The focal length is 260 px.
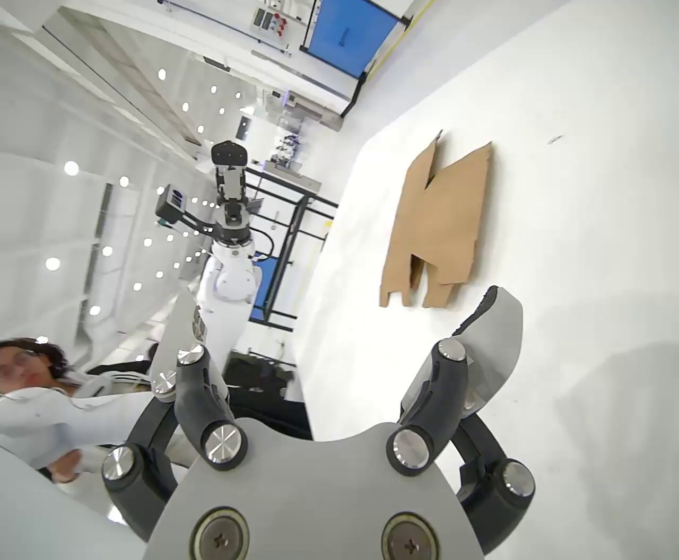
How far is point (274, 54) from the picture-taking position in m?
3.37

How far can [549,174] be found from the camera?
17.4 centimetres

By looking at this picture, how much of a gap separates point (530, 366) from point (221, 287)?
49.9 cm

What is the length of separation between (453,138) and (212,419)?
0.37m

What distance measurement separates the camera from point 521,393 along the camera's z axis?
0.15 meters

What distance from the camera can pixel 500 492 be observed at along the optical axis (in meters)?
0.06

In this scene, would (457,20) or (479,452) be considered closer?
(479,452)

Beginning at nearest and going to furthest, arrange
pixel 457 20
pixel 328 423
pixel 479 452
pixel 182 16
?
pixel 479 452 < pixel 328 423 < pixel 457 20 < pixel 182 16

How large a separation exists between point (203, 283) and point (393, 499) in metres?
0.56

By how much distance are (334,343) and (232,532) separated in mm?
450

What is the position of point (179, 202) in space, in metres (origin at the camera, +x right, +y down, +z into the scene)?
(-0.246, -0.114, 0.435)

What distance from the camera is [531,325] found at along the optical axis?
0.525 ft

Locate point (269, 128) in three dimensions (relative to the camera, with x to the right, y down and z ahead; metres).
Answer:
(-1.093, -2.880, 5.158)

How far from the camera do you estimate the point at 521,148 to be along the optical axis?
0.671 feet

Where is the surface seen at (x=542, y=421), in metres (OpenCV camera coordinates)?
(0.130, 0.089, 0.136)

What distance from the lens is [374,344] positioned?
1.150 feet

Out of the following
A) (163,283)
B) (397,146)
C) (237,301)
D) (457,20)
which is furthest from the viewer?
(163,283)

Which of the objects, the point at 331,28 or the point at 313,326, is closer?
the point at 313,326

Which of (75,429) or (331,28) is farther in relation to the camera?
(331,28)

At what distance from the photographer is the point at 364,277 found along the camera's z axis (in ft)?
1.46

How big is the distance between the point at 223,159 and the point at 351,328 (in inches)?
14.11

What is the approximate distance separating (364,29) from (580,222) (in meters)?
4.25

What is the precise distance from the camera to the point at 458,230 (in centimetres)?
23.4
